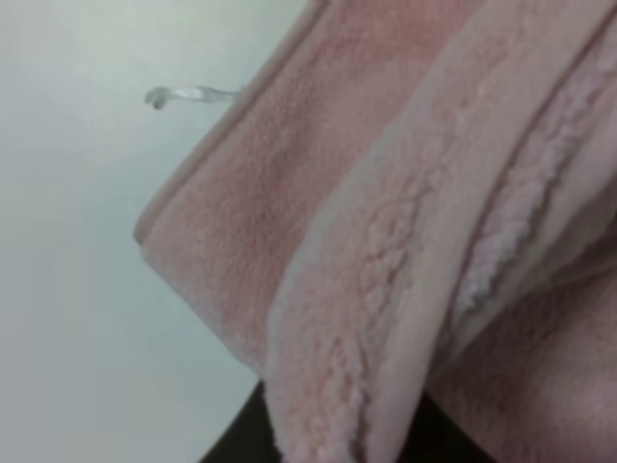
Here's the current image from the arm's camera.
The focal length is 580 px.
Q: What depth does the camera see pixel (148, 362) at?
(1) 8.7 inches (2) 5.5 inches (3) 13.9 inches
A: (1)
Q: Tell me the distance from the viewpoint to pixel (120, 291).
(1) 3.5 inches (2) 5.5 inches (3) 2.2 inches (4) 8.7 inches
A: (4)
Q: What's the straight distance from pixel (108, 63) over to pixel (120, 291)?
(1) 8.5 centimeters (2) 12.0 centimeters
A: (1)
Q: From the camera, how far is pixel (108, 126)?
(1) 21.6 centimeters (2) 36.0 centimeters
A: (1)
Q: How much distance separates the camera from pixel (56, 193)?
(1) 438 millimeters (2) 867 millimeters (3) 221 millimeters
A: (3)
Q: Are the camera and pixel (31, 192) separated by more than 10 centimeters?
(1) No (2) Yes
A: (2)
